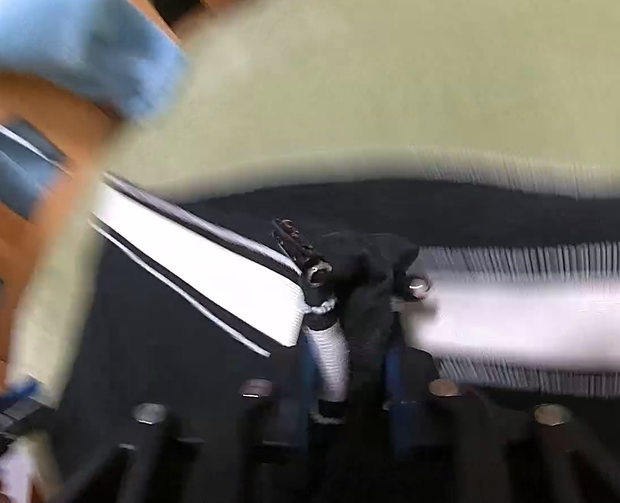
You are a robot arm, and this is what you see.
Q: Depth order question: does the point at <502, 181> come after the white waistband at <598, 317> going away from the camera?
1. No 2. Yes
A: 2
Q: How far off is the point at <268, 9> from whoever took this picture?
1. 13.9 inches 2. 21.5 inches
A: 2
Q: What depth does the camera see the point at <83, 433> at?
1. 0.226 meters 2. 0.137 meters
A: 1
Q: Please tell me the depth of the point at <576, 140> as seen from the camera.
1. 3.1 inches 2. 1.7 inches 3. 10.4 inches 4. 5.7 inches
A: 4
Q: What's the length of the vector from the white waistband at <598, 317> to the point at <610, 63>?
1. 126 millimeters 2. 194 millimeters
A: 2
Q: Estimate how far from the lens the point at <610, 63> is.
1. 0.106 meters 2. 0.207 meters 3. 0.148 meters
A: 3
